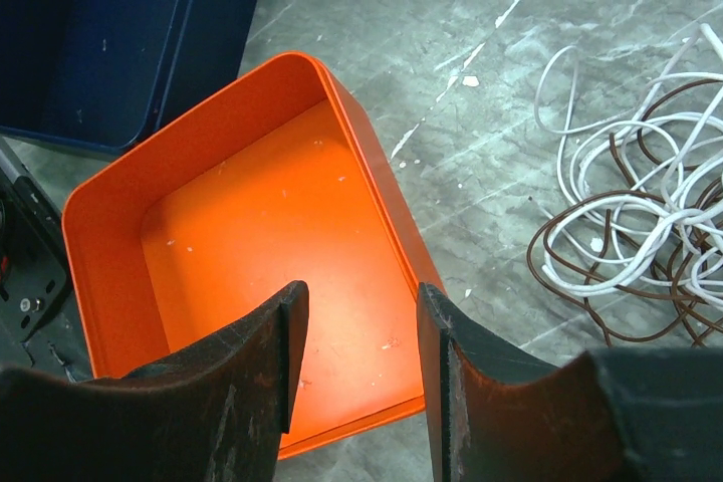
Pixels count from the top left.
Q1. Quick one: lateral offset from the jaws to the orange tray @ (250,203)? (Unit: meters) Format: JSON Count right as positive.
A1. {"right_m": -0.077}

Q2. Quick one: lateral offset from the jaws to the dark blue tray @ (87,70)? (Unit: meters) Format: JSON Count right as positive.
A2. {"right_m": -0.228}

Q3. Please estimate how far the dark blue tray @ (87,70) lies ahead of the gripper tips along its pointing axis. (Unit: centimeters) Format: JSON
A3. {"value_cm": 24.3}

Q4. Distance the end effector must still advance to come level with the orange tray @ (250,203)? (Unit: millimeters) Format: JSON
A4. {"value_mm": 116}

